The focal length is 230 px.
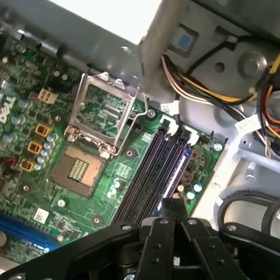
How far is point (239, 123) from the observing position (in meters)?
0.195

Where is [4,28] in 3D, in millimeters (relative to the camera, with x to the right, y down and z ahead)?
(-119, -98, 211)

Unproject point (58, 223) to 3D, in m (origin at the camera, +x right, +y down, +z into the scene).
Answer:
(-0.081, 0.082, 0.232)

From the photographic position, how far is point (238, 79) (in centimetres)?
22.2

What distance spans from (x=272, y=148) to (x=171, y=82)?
0.110 meters

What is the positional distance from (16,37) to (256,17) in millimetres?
215

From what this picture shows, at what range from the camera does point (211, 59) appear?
0.724 ft

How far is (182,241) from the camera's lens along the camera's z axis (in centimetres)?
11.2

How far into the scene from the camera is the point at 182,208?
0.463 feet

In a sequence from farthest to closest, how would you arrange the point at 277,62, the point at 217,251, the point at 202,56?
the point at 202,56 → the point at 277,62 → the point at 217,251

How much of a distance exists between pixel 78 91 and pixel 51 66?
0.043m

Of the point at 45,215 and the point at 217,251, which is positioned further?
the point at 45,215

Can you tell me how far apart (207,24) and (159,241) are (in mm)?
205

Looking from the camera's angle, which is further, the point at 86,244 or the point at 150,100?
the point at 150,100

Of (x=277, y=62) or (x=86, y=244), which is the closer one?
(x=86, y=244)

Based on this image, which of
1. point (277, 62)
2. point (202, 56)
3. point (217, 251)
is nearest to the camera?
point (217, 251)

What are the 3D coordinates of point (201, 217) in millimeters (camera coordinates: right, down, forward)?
(66, 82, 240)

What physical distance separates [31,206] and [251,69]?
0.256m

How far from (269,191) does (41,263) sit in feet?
0.740

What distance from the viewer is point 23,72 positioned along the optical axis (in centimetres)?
21.9

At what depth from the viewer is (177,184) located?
0.674ft

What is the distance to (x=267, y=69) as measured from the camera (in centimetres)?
21.4

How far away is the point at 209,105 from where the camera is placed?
0.738 feet
